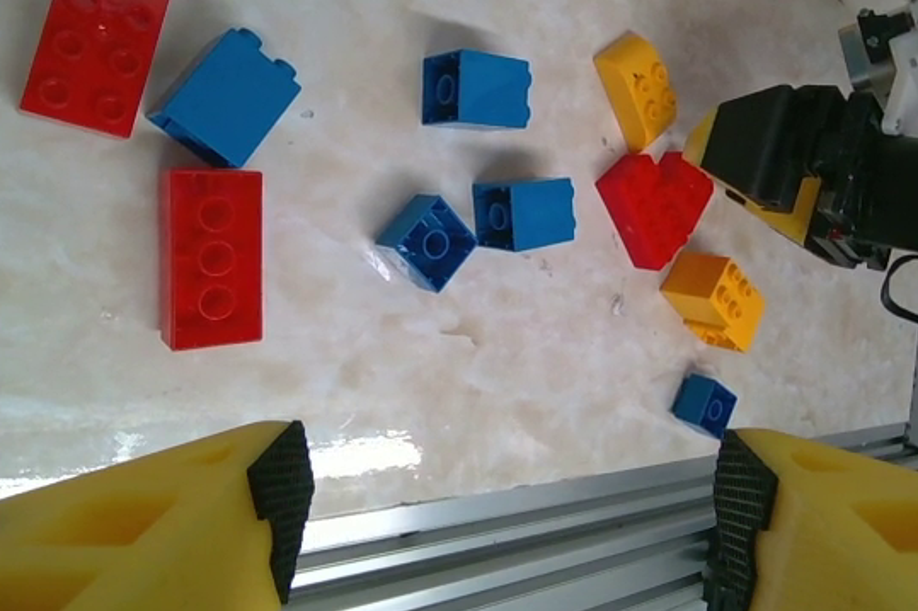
1. How much jaw opening does the blue square brick at (x=430, y=242) require (cm)?
about 3.7 centimeters
2. The yellow brick at (x=631, y=67) from the blue square brick at (x=430, y=242), distance (cm)?
about 15.8 centimeters
3. Does the yellow brick at (x=631, y=67) fit in 5 centimeters of space side to side? (yes/no)
yes
4. What is the true length of the yellow brick at (x=631, y=67), not its size in pixels (cm)?
about 5.9 centimeters
